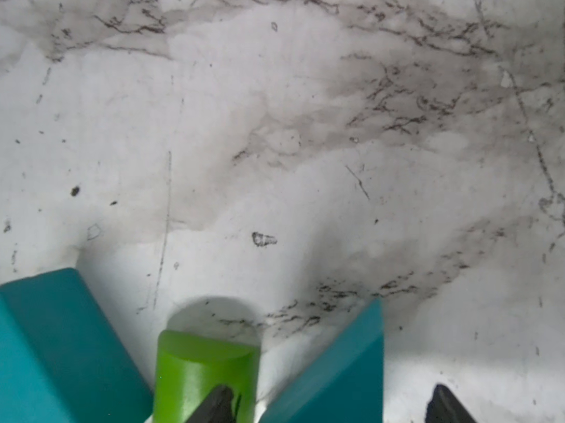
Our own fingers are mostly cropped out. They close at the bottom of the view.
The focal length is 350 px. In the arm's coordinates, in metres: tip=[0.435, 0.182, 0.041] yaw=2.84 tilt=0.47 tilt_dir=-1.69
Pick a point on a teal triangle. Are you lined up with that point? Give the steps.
Teal triangle: pixel (327, 411)
Spot straight below the gripper: (336, 414)
Error right in the picture ~ -0.003 m
Error up in the picture ~ 0.001 m
Picture right, in the arm's axes = (cos(yaw), sin(yaw)) = (cos(2.84), sin(2.84)) = (-0.955, 0.297)
Picture up, in the arm's axes = (-sin(yaw), cos(yaw)) = (-0.297, -0.955)
Move = error right * picture right + error up * picture up = -0.003 * (-0.955, 0.297) + 0.001 * (-0.297, -0.955) = (0.003, -0.002) m
Goal = tip + move = (0.435, 0.182) + (0.003, -0.002) = (0.438, 0.180) m
Distance to move = sqrt(0.003**2 + (-0.002)**2) = 0.004 m
Lined up (within 0.02 m)? 0.004 < 0.02, so yes
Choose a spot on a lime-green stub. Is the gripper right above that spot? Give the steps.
Lime-green stub: pixel (197, 378)
Spot straight below the gripper: (336, 414)
Error right in the picture ~ -0.045 m
Error up in the picture ~ 0.003 m
Picture right, in the arm's axes = (cos(yaw), sin(yaw)) = (cos(2.84), sin(2.84)) = (-0.955, 0.297)
Picture up, in the arm's axes = (-sin(yaw), cos(yaw)) = (-0.297, -0.955)
Move = error right * picture right + error up * picture up = -0.045 * (-0.955, 0.297) + 0.003 * (-0.297, -0.955) = (0.042, -0.016) m
Goal = tip + move = (0.435, 0.182) + (0.042, -0.016) = (0.477, 0.166) m
Distance to move = sqrt(0.042**2 + (-0.016)**2) = 0.045 m
Lined up (within 0.02 m)? 0.045 >= 0.02, so no
